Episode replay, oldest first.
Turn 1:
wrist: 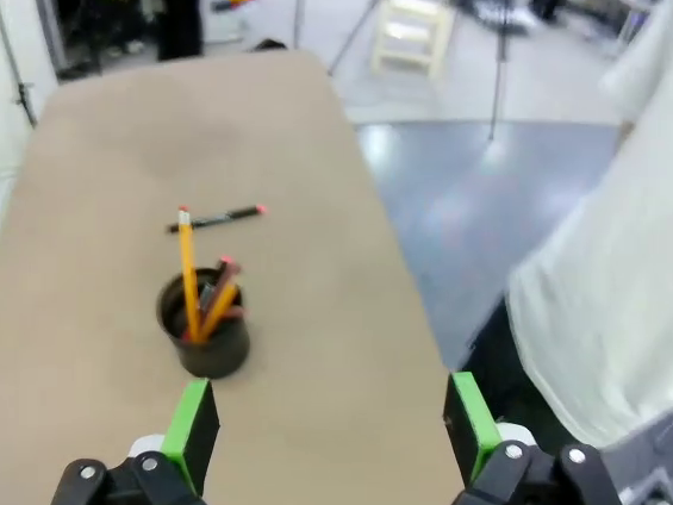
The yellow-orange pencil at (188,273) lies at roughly 0.4 m from the camera.
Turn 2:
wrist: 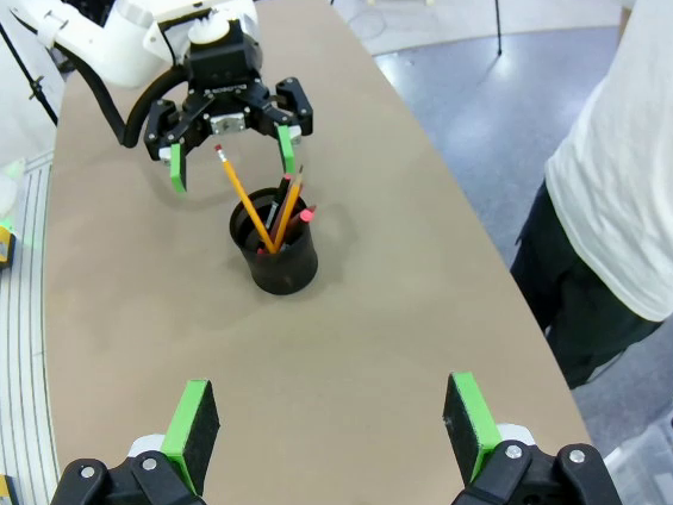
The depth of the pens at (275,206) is 0.4 m.
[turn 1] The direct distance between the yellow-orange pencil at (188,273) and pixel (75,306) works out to 0.2 m.
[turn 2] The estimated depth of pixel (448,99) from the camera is 2.0 m.
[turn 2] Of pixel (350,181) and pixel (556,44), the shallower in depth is pixel (350,181).
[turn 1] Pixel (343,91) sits 2.5 m from the camera.
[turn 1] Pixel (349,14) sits 3.2 m from the camera.
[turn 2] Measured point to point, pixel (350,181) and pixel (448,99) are 1.7 m apart.
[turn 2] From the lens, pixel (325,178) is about 0.6 m away.
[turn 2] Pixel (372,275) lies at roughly 0.5 m from the camera.
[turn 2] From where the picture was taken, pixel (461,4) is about 2.5 m away.
